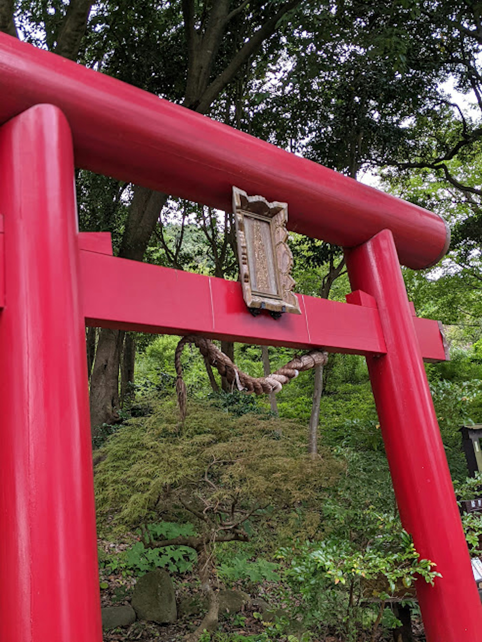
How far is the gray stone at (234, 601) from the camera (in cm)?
515.6
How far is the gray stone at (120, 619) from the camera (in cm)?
477.3
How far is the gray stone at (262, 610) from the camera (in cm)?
520.7
